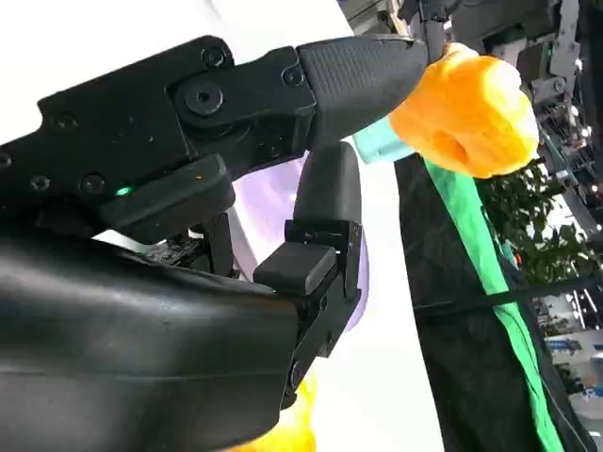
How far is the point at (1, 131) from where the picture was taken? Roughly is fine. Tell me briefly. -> Depth: 16 cm.
